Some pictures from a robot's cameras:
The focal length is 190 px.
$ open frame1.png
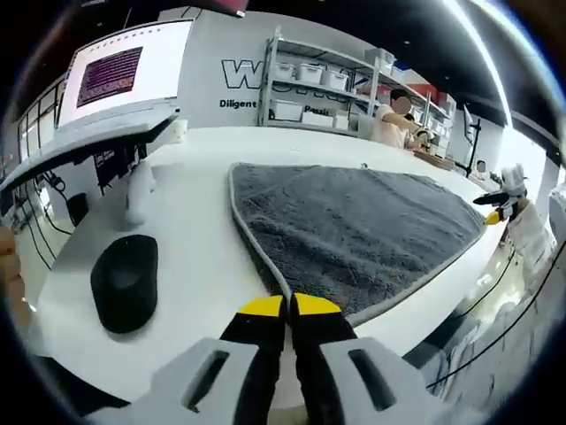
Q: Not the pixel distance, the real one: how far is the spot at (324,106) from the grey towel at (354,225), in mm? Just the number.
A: 3074
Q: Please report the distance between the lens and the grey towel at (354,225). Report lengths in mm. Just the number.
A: 229
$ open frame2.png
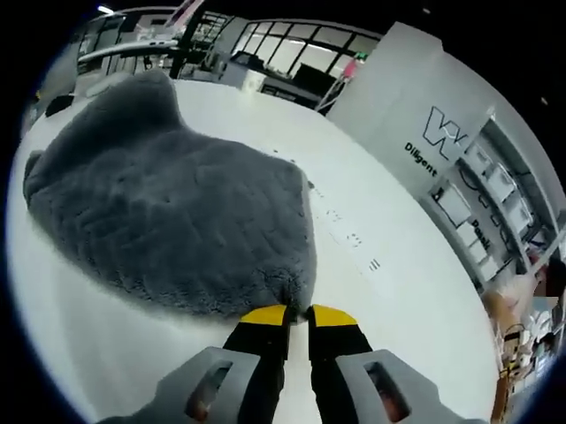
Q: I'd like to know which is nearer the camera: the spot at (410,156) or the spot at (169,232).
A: spot at (169,232)
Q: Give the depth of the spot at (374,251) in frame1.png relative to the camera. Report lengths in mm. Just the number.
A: 191
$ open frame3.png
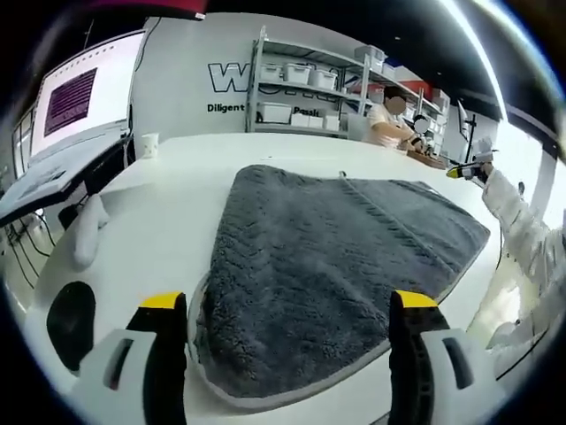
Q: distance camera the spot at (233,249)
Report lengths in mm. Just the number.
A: 179
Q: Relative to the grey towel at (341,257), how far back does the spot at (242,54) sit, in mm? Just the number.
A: 1686
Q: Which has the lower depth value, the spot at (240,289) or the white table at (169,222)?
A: spot at (240,289)
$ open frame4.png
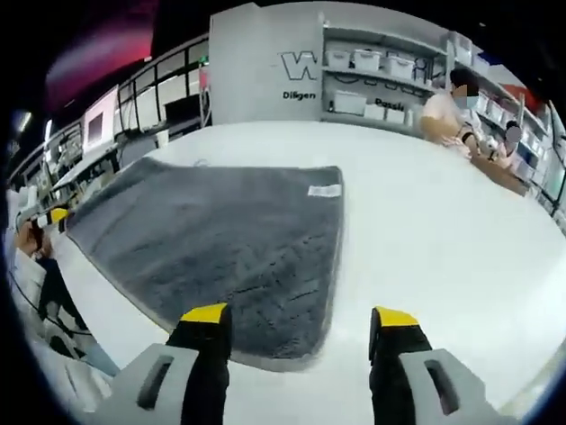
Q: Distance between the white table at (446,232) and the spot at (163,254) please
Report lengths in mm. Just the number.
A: 413
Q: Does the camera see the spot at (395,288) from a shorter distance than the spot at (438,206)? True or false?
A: True.
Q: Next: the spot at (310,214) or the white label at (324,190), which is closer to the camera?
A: spot at (310,214)
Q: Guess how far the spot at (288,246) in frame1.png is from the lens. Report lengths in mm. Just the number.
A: 184
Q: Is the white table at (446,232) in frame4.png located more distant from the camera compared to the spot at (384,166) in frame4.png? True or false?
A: False.
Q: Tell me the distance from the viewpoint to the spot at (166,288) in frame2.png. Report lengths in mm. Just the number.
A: 86
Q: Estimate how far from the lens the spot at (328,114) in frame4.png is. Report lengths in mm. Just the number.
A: 2183
